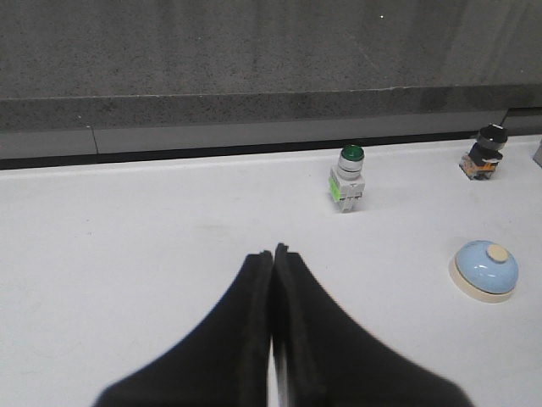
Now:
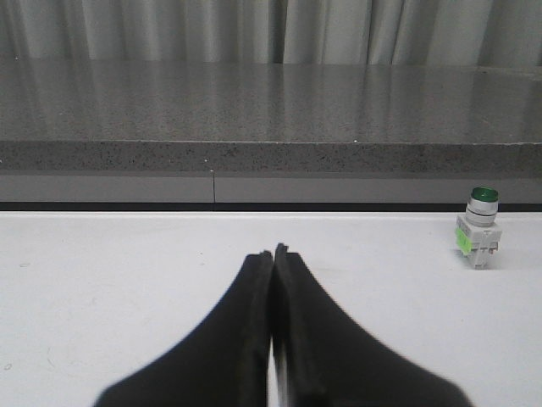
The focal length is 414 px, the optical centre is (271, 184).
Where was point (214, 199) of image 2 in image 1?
[97, 150]
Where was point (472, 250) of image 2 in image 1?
[341, 199]
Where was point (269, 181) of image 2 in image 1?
[155, 132]
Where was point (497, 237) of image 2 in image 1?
[361, 188]
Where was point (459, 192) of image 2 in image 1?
[339, 130]
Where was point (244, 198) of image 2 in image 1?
[130, 149]
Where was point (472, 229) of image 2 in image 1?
[341, 183]
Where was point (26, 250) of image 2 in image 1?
out of view
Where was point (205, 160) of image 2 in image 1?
[79, 116]
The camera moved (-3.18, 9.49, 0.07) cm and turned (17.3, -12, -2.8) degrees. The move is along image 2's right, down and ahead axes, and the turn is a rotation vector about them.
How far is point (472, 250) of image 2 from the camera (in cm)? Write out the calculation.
Same point in image 1: (341, 199)
Lens distortion: small
Without the rotation = (341, 199) rotated by (-17.3, 12, 2.8) degrees = (439, 342)
Disparity in y = 342 - 250 = 92 px
Pixels from centre = 342 - 184 = 158 px
Depth = (focal length * move down - pixels from centre * move ahead) / disparity = (414 * 9.49 - 158 * 0.07) / 92 = (3928.86 - 11.06) / 92 = 3917.8 / 92 = 42.6 cm
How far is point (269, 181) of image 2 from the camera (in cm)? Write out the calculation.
Same point in image 1: (155, 132)
Lens distortion: small
Without the rotation = (155, 132) rotated by (-17.3, 12, 2.8) degrees = (244, 255)
Disparity in y = 255 - 181 = 74 px
Pixels from centre = 255 - 184 = 71 px
Depth = (focal length * move down - pixels from centre * move ahead) / disparity = (414 * 9.49 - 71 * 0.07) / 74 = (3928.86 - 4.97) / 74 = 3923.89 / 74 = 53.0 cm
